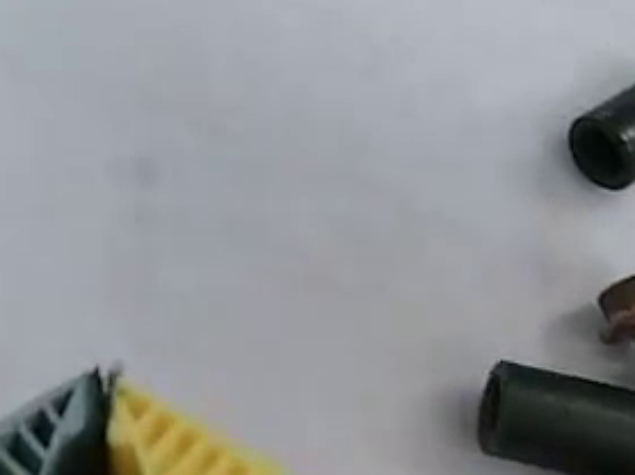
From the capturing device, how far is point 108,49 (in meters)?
0.234

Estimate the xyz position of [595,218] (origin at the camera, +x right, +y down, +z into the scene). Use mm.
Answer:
(60, -4, 236)

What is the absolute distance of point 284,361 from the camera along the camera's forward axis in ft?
0.704

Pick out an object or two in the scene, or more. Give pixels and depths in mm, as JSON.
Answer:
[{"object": "sleeves", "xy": [585, 423], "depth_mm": 199}]

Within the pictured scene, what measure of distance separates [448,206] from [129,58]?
80 millimetres

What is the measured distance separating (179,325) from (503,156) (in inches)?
3.26

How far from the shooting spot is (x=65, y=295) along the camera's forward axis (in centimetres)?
21.3

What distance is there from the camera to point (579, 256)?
0.232m

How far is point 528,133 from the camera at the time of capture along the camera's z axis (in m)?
0.242

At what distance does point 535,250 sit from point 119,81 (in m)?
0.099

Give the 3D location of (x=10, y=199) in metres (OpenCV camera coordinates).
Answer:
(-0.066, -0.008, 0.217)

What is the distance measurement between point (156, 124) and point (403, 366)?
0.075 m

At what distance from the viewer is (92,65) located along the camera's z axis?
0.232 m

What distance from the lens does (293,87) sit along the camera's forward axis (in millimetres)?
237

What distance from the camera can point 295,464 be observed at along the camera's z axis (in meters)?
0.207
